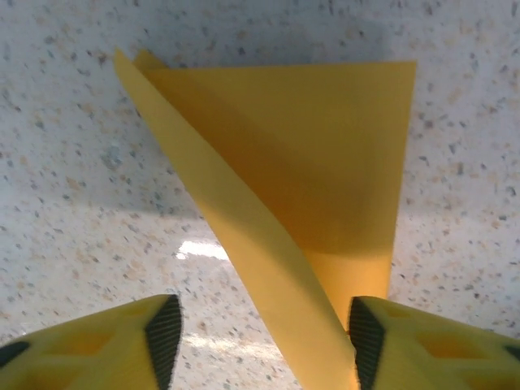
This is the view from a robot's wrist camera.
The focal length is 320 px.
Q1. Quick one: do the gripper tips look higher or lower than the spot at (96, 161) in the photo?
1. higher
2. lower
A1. 2

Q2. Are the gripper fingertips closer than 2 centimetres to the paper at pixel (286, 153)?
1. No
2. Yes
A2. 1

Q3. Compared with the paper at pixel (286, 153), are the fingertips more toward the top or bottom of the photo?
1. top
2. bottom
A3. 2

